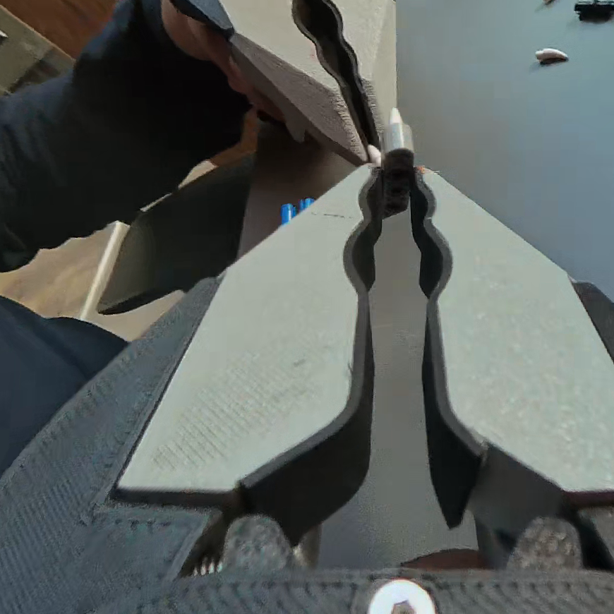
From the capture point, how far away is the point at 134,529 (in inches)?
2.69

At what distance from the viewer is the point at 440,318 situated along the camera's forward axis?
0.286 ft

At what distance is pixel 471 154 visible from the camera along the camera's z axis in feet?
0.69

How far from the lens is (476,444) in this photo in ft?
0.23

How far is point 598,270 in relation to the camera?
154mm

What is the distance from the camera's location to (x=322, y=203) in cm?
11.6

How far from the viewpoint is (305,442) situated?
7.3 cm

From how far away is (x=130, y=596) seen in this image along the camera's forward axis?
0.06 m
